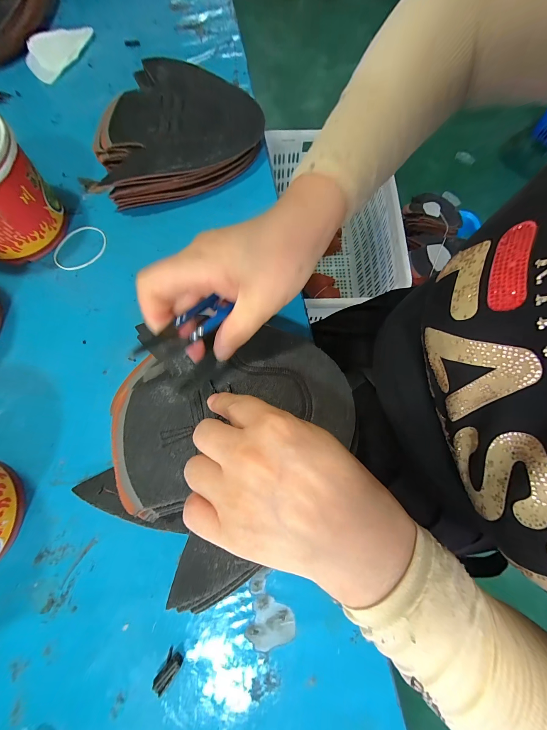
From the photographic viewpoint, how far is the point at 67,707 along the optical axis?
18.9cm

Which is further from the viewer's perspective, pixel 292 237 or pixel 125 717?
pixel 125 717

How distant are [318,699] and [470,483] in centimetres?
18.7

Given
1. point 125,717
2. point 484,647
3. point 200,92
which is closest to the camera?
point 484,647

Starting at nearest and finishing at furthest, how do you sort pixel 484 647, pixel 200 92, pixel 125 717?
pixel 484 647 → pixel 125 717 → pixel 200 92

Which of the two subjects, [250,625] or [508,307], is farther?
[250,625]

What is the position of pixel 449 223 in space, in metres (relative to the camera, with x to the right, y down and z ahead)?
(0.601, -0.482, 0.913)

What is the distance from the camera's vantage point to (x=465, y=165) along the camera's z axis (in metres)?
1.289

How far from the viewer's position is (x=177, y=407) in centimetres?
20.9

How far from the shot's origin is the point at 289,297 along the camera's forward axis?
0.587ft

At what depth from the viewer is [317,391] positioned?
216mm

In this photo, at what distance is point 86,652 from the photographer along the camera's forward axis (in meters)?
0.197

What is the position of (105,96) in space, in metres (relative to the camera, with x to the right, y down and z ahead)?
(-0.232, -0.370, 0.369)

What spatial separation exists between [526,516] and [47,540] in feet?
1.116

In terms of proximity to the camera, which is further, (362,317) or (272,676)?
(362,317)

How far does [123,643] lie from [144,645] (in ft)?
0.051

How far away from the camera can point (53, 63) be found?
38.7 centimetres

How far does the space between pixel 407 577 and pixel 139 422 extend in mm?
191

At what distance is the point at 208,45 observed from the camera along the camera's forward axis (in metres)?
0.403

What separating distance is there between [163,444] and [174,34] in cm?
61.8

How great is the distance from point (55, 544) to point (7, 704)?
99 millimetres

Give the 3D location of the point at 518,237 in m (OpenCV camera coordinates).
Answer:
(0.130, -0.067, 0.141)

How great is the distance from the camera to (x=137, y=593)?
0.208 metres
